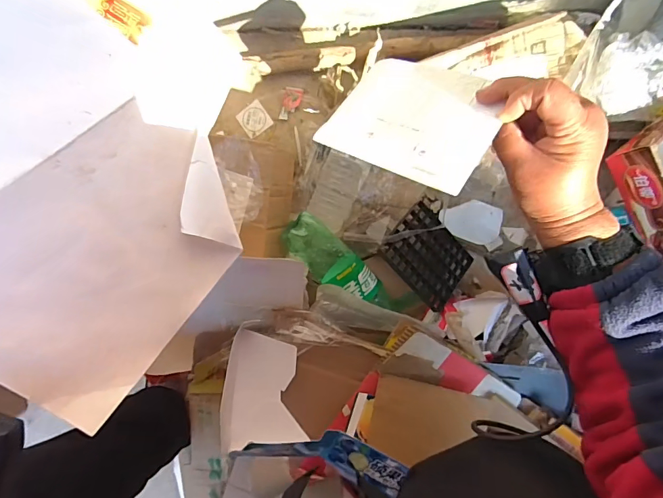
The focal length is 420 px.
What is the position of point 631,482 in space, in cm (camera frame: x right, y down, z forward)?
(19.1, 14.9, 26.7)

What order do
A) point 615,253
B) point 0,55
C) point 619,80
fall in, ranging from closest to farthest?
point 0,55
point 615,253
point 619,80

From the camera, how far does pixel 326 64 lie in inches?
25.42

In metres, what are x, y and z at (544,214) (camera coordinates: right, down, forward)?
(0.167, -0.027, 0.328)

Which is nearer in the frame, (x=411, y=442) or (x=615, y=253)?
(x=615, y=253)

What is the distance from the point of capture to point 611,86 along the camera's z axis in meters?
0.509

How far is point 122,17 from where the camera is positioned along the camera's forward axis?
306 millimetres

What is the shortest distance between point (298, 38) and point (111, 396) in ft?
1.927

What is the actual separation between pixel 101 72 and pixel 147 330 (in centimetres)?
18.8

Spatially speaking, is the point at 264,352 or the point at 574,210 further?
the point at 264,352

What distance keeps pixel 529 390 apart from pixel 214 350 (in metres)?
0.459

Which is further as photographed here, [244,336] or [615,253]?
[244,336]

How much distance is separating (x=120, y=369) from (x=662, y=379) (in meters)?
0.381

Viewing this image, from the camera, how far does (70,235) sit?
0.935 ft

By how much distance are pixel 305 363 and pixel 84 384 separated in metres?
0.330

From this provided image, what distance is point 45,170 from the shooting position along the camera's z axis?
277 mm

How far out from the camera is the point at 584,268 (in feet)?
1.043

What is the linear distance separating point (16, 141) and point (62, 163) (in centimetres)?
3.2

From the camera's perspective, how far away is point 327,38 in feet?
2.191

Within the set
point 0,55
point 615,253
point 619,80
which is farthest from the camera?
point 619,80

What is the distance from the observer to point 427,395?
565mm

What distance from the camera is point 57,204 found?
0.281m

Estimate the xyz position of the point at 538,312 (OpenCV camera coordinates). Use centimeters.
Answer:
(17.7, 5.4, 35.7)
